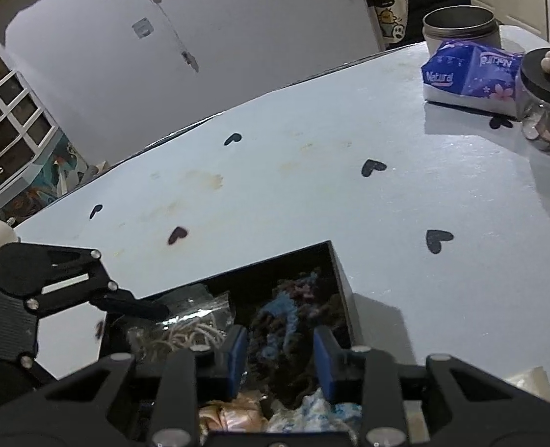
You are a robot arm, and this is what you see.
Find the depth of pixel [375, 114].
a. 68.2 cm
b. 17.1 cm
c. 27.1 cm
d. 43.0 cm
d. 43.0 cm
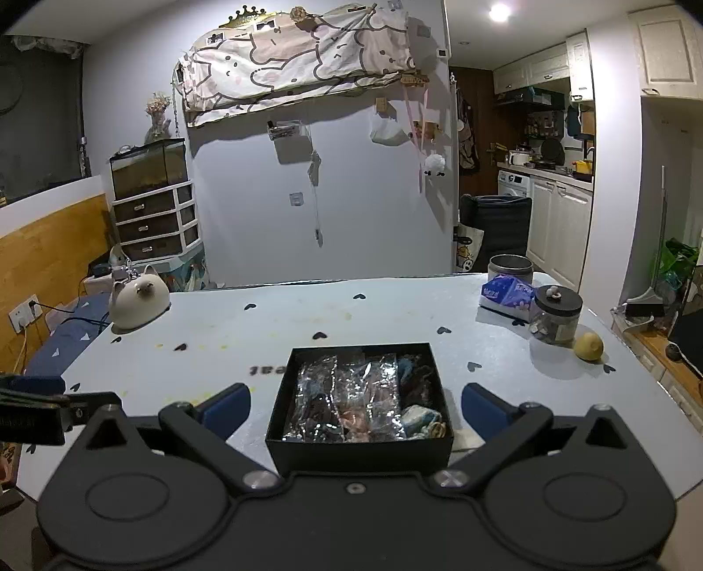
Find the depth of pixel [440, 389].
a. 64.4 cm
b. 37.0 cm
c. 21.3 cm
b. 37.0 cm
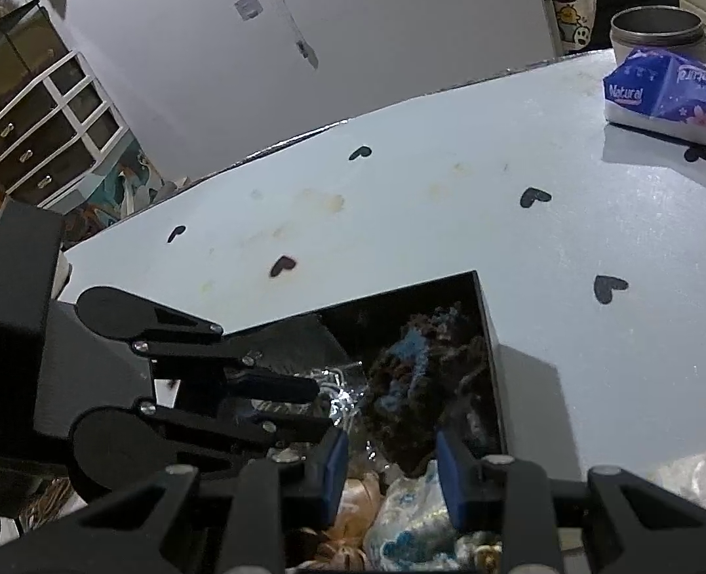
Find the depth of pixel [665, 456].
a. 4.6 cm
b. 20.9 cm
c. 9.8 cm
b. 20.9 cm
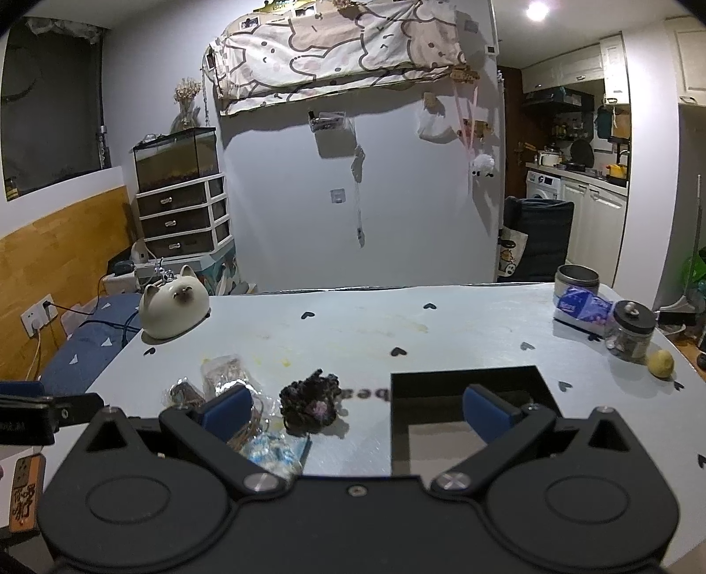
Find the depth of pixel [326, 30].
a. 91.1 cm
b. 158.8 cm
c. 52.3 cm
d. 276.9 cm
a. 91.1 cm
